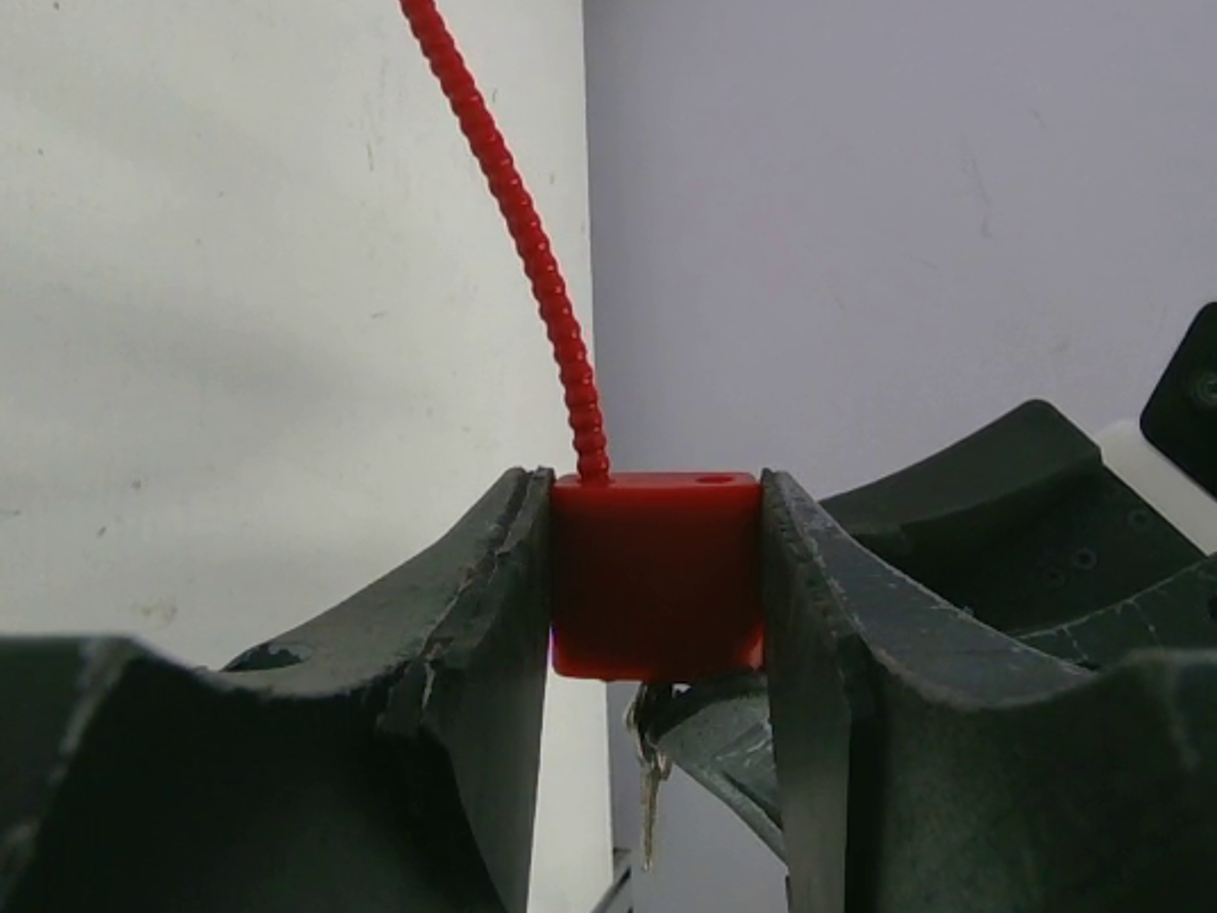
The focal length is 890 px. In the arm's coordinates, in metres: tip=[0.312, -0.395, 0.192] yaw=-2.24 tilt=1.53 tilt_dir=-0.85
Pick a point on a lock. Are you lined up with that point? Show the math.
Lock: at (655, 568)
Spot straight below the gripper: (660, 491)
Offset right in the image ≈ -0.004 m
Offset up in the image ≈ -0.015 m
Image right, in the arm's axes = (cos(yaw), sin(yaw)) = (cos(-2.24), sin(-2.24)) = (-0.620, -0.784)
Image up, in the arm's axes = (-sin(yaw), cos(yaw)) = (0.784, -0.620)
Move = offset right × image right + offset up × image up = -0.004 × (-0.620, -0.784) + (-0.015) × (0.784, -0.620) = (-0.009, 0.012) m
Goal = tip + move = (0.312, -0.395) + (-0.009, 0.012) = (0.303, -0.383) m
Length of the move = √((-0.009)² + 0.012²) = 0.015 m
Lined up (within 0.02 m)? 0.015 < 0.02, so yes
